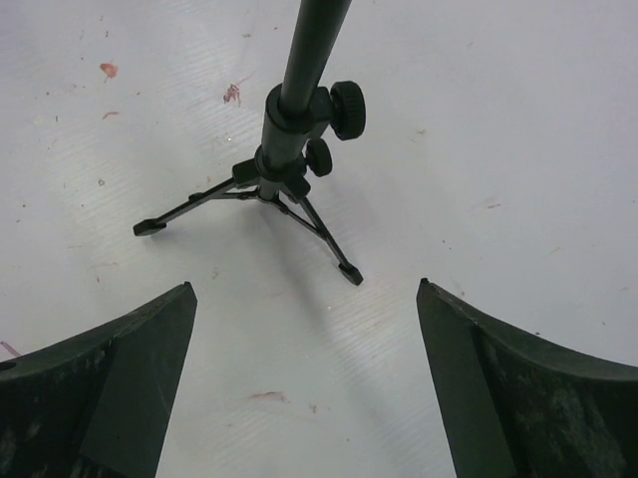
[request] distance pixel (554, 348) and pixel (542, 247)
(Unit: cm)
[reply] Around 27.7 cm
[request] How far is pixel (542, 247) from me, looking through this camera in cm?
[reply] Around 32.5 cm
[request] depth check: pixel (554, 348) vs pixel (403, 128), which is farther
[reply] Pixel (403, 128)
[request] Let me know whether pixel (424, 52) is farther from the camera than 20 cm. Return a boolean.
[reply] True
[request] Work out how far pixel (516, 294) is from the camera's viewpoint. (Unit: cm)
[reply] Around 31.9 cm
